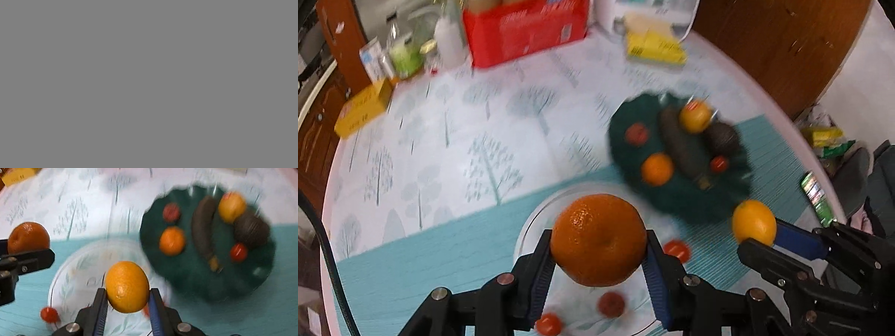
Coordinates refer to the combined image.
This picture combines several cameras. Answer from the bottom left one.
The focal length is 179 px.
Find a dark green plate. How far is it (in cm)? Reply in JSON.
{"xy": [185, 279], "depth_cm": 24.2}
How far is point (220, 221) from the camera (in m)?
0.293
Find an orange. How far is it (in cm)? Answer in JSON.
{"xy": [28, 237], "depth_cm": 13.6}
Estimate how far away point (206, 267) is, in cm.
25.3
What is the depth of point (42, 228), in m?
0.148
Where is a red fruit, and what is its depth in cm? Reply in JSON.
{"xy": [49, 315], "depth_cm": 24.2}
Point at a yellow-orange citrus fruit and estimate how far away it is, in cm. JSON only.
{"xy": [127, 287], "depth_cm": 10.5}
